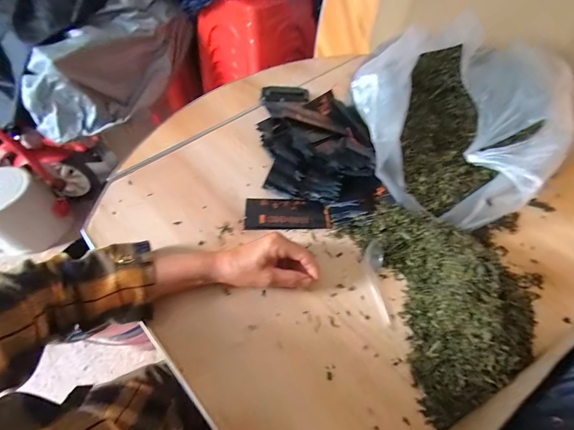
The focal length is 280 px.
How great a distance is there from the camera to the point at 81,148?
1.462 metres

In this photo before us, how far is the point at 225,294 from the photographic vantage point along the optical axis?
14.67 inches

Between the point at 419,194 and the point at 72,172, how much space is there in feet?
4.823

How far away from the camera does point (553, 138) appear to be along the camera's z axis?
0.385 m

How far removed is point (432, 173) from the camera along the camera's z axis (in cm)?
45.2

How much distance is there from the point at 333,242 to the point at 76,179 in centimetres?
140.7

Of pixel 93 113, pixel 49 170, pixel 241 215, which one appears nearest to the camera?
pixel 241 215

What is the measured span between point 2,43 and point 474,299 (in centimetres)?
144.6

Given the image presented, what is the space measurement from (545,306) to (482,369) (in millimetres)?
163

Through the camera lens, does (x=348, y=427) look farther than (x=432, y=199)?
No

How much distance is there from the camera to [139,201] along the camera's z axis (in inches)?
18.00

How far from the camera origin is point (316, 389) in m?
0.312

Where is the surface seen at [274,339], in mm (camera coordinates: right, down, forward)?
(-15, 150, 340)

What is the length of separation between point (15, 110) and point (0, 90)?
0.083 meters

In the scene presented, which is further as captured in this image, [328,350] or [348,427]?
[328,350]

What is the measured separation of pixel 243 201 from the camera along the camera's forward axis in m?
0.443

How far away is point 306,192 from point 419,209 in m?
0.166

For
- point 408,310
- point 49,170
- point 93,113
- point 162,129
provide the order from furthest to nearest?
1. point 49,170
2. point 93,113
3. point 162,129
4. point 408,310

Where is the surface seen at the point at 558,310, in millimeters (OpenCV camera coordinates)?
(349, 123, 364)

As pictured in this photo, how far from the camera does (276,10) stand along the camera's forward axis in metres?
0.877

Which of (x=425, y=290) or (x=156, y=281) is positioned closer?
(x=156, y=281)

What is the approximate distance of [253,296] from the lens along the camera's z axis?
0.371m

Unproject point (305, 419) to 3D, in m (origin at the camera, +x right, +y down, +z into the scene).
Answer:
(0.020, 0.215, 0.297)
